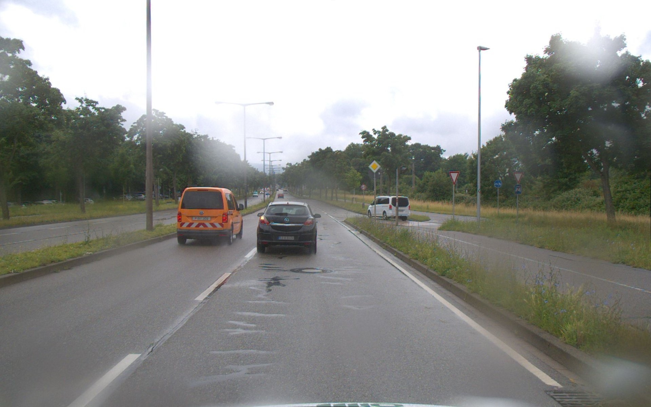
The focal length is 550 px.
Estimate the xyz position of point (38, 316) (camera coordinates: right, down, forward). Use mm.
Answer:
(-3700, 1407, 6919)

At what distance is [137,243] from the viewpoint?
16196 mm

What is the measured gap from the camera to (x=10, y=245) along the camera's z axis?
11604 mm

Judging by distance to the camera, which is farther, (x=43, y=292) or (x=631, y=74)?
(x=631, y=74)

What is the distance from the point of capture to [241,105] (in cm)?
5320

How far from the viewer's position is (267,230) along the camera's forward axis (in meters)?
14.4

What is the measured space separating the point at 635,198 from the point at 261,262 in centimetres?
6137

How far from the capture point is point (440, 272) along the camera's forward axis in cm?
1078

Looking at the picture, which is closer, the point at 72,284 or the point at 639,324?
the point at 639,324

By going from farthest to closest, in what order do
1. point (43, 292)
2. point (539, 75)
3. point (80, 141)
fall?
1. point (80, 141)
2. point (539, 75)
3. point (43, 292)

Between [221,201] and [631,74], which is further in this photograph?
[631,74]

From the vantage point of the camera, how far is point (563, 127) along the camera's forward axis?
31113mm

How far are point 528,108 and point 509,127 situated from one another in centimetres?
494

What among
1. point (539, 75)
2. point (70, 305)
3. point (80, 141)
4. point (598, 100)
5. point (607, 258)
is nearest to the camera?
point (70, 305)

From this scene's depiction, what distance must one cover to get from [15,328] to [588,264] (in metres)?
10.6

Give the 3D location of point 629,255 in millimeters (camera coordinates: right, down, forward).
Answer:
(6707, 1178, 12308)

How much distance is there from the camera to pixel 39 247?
11664 mm

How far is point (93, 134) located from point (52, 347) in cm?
4237

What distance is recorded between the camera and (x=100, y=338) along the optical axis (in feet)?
19.4

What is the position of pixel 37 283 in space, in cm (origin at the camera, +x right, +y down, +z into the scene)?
(-508, 137, 949)

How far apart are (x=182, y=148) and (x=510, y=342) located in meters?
70.4

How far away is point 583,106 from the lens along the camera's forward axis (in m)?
31.6

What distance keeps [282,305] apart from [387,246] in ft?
33.2
